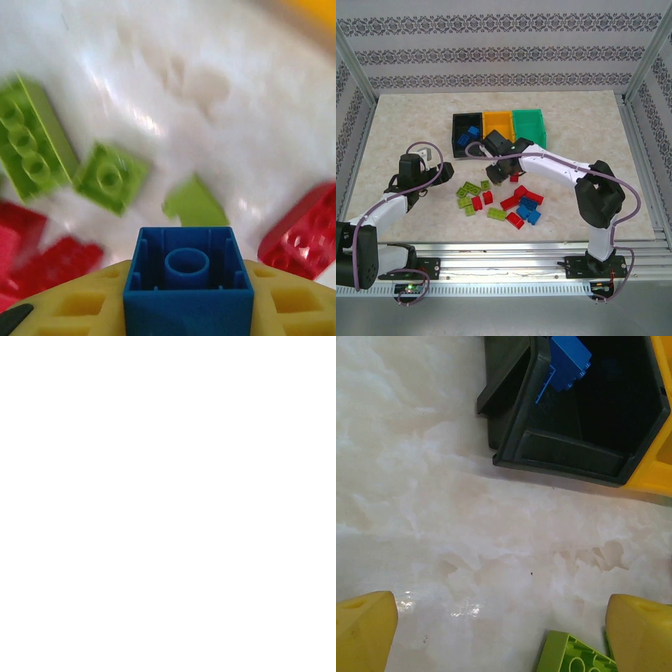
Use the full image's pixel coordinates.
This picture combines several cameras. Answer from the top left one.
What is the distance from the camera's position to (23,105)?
153 millimetres

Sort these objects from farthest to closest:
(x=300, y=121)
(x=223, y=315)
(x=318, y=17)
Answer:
(x=300, y=121), (x=318, y=17), (x=223, y=315)

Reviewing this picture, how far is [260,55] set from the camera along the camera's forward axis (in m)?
0.159

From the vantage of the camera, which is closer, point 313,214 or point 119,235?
point 313,214

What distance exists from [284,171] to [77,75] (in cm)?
13.8

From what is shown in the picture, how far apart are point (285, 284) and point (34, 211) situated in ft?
0.520

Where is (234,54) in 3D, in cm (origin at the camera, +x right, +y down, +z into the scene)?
(3.9, -6.7, 16.0)

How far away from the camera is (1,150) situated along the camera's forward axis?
15.3 cm

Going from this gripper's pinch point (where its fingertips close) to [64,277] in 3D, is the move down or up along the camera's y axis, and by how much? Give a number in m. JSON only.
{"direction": "down", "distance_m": 0.025}

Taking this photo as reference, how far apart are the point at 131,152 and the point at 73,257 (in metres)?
0.070

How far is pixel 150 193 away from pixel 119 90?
6.6cm

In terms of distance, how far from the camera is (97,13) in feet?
0.540

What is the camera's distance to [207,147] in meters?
0.167

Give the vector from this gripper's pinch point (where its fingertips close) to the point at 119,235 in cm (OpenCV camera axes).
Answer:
(-3.6, 0.7, 8.3)

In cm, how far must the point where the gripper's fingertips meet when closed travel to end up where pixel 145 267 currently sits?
1.4

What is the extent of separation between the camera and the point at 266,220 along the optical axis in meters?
0.168

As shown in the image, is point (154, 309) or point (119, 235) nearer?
point (154, 309)

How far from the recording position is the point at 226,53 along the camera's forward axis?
161 mm

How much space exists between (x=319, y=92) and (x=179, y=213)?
4.31 inches

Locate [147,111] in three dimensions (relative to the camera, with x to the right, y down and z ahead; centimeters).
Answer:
(-1.2, -3.4, 16.7)

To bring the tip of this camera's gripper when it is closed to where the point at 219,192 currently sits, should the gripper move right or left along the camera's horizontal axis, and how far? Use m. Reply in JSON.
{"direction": "right", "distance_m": 0.027}

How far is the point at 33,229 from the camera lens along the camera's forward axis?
0.535ft

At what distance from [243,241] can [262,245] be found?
0.012m

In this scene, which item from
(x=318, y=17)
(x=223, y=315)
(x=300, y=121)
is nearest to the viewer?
(x=223, y=315)

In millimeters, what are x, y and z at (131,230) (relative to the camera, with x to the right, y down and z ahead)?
(-23, 40, 175)

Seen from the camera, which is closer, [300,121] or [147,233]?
[147,233]

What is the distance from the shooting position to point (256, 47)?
0.159 meters
